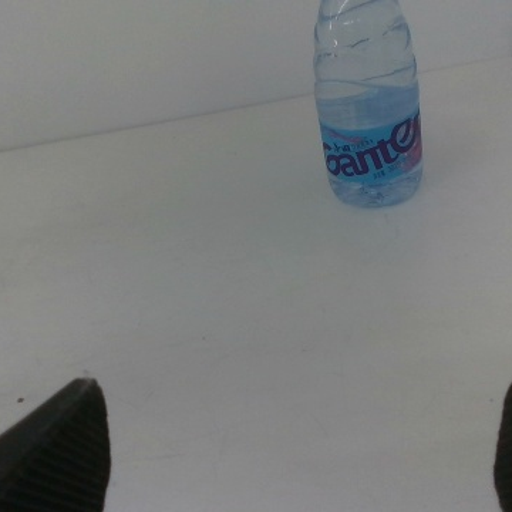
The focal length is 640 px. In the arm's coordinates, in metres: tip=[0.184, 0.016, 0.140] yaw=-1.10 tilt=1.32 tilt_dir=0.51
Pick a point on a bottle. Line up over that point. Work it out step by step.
Bottle: at (364, 66)
Going straight down, the gripper lands: below the image
Gap right in the image ~ 0.042 m
Gap up in the image ~ 0.290 m
Image right, in the arm's axes = (cos(yaw), sin(yaw)) = (cos(-1.10), sin(-1.10)) = (0.454, -0.891)
Image up, in the arm's axes = (-sin(yaw), cos(yaw)) = (0.891, 0.454)
Move = gap right * image right + gap up * image up = 0.042 * (0.454, -0.891) + 0.290 * (0.891, 0.454) = (0.277, 0.094) m
Target = tip + move = (0.184, 0.016) + (0.277, 0.094) = (0.461, 0.110) m
Length of the move = sqrt(0.277**2 + 0.094**2) = 0.293 m
Already lined up (within 0.02 m)? 0.293 >= 0.02, so no
